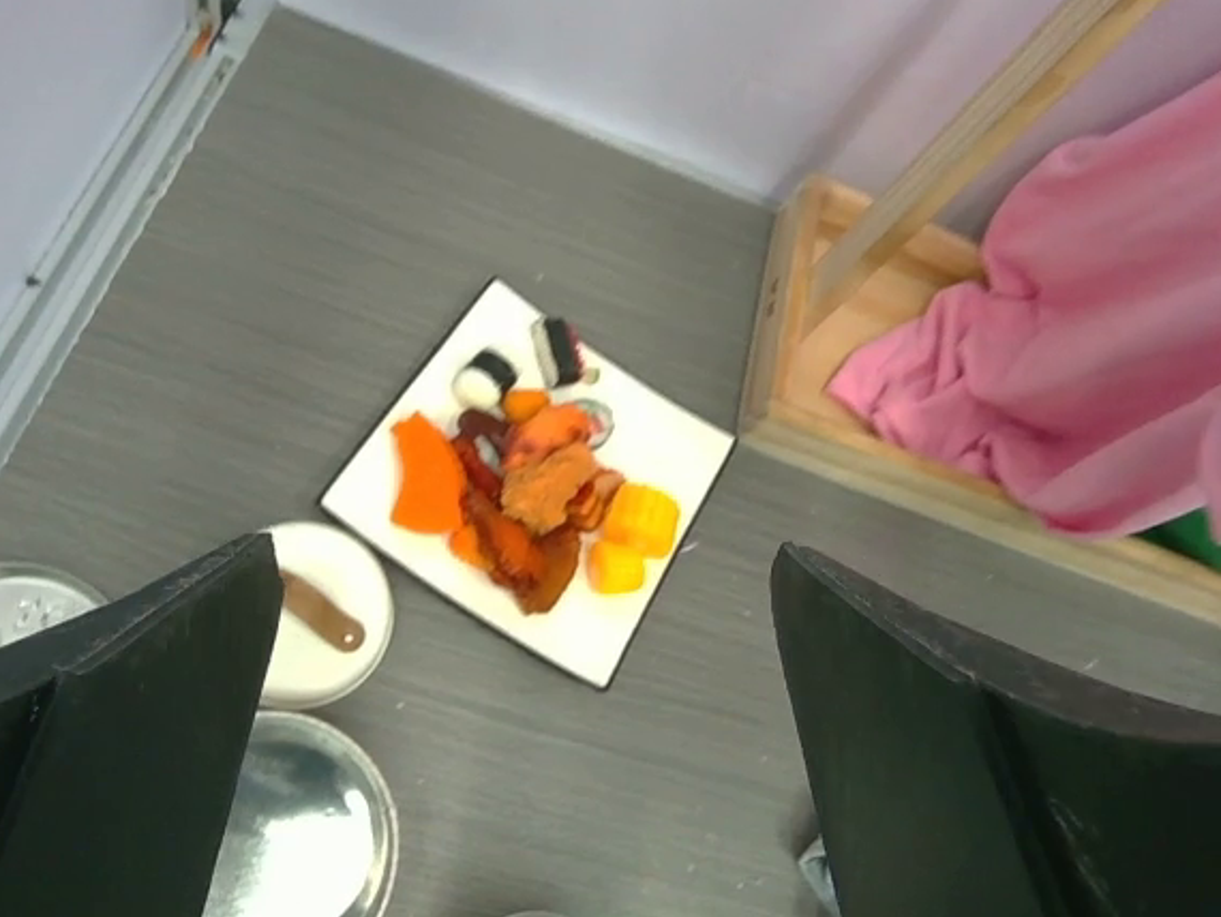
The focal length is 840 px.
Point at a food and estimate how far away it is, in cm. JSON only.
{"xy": [433, 487], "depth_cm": 52.7}
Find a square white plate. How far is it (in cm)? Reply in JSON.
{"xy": [660, 444], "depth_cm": 60.0}
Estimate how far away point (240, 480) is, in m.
0.528
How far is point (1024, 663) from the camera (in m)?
0.092
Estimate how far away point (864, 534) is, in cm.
63.2
